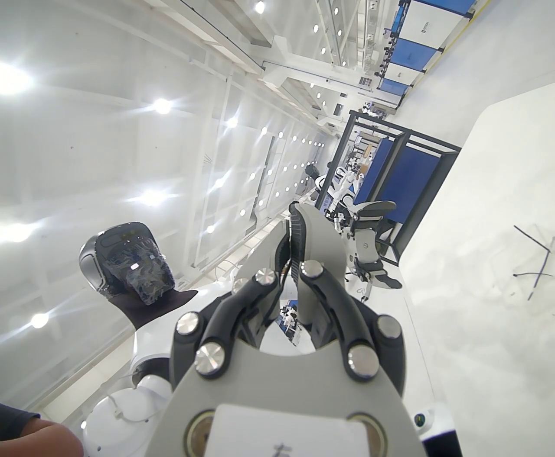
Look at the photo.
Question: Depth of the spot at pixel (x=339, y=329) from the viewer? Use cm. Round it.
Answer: 7 centimetres

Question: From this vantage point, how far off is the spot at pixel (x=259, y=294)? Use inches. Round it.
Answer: 3 inches

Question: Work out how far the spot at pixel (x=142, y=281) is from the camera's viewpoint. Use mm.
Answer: 497 millimetres

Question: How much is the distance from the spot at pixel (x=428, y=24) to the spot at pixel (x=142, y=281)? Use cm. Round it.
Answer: 491 centimetres

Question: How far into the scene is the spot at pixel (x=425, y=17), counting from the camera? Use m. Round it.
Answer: 2.88 metres

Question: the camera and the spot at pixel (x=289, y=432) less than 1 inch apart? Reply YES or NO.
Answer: NO

